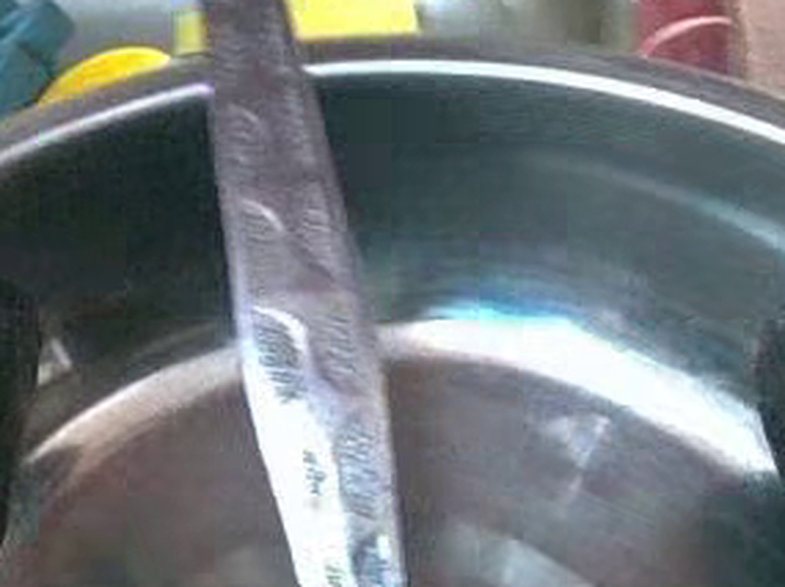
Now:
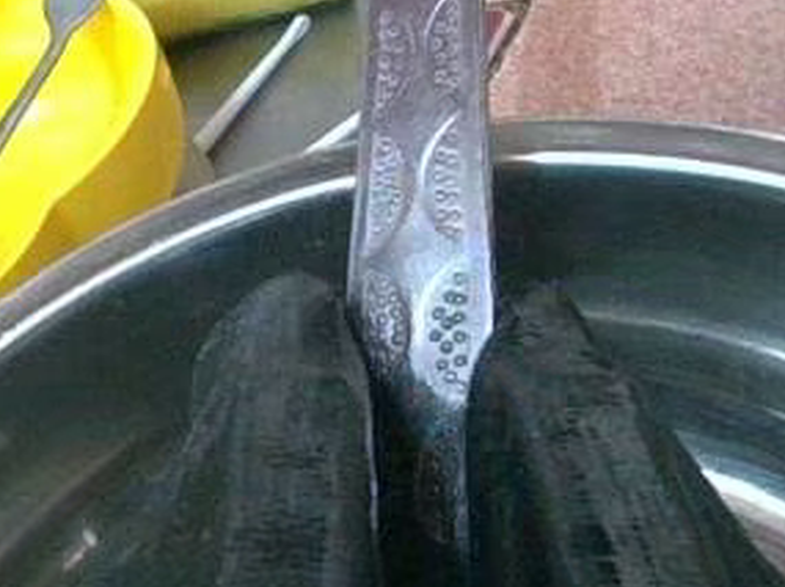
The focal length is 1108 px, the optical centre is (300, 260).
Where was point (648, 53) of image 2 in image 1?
out of view
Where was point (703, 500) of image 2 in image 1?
on the gripper
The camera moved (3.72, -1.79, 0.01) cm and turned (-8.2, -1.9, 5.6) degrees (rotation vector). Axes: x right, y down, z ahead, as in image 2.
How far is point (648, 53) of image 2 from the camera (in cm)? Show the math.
In image 1: out of view, so can't triangulate
Depth ≈ 15.3 cm
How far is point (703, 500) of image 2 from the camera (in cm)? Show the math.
In image 1: it moves with the camera, so can't triangulate
Depth ≈ 6.7 cm
